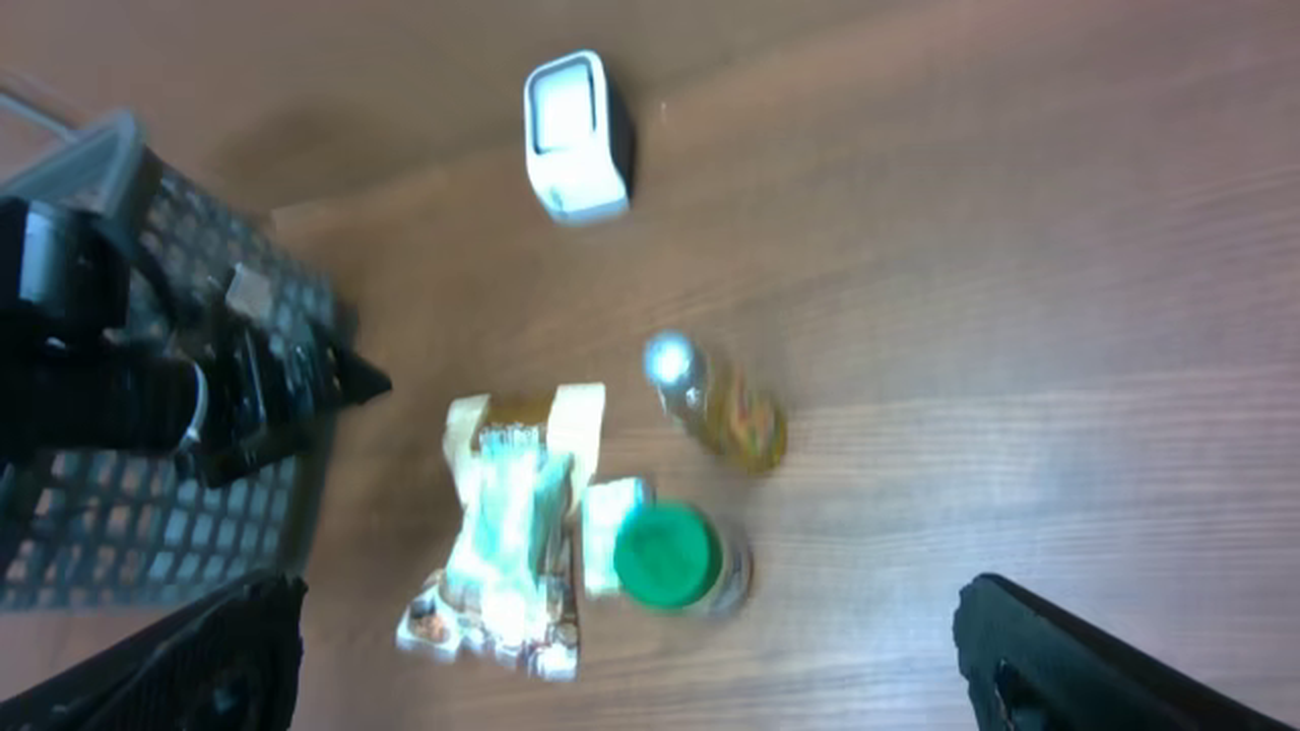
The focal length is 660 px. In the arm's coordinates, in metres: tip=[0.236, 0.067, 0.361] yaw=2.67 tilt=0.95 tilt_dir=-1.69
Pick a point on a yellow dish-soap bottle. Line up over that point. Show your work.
Yellow dish-soap bottle: pixel (728, 415)
Going straight down, the gripper lands at: (908, 658)
Offset right in the picture ≈ -0.074 m
Offset up in the picture ≈ 0.134 m
Picture right, in the arm's axes = (cos(yaw), sin(yaw)) = (cos(2.67), sin(2.67)) = (-0.891, 0.454)
Picture up, in the arm's axes = (-sin(yaw), cos(yaw)) = (-0.454, -0.891)
Move = offset right · picture right + offset up · picture up = -0.074 · (-0.891, 0.454) + 0.134 · (-0.454, -0.891) = (0.005, -0.153) m
New position = tip + move = (0.236, 0.067) + (0.005, -0.153) = (0.241, -0.086) m
Length of the move = √(0.005² + (-0.153)²) = 0.153 m
Already lined up (within 0.02 m)? 0.153 ≥ 0.02, so no
